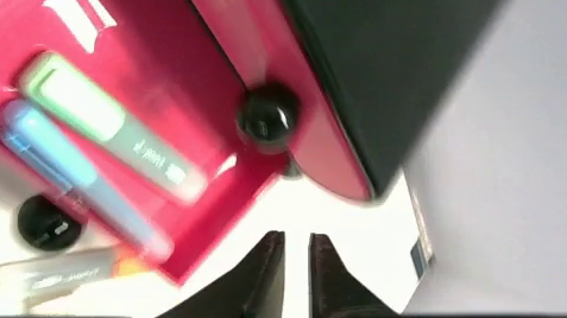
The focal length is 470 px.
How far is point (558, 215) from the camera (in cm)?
60.8
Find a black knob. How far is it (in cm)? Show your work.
Pixel: (49, 228)
Opposite edges: (19, 207), (71, 246)
Apparent span = √((71 - 19)² + (246 - 207)²) = 65 px
True span ≈ 2.9 cm
Depth = focal length × true span / apparent span = 470 × 2.9 / 65 = 21.0 cm
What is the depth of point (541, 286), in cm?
76.3
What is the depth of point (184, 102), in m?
0.274
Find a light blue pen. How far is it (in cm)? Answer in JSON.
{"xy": [30, 133], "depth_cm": 19.7}
